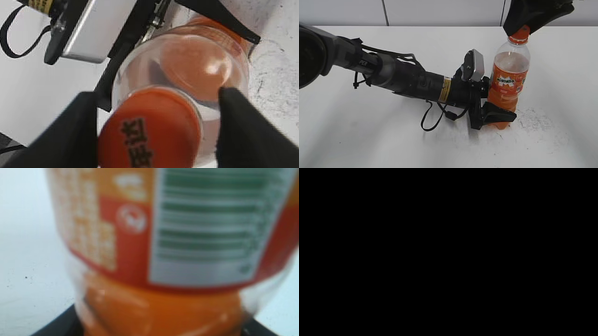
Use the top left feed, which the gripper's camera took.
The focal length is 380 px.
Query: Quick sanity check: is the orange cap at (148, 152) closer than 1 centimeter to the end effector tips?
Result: No
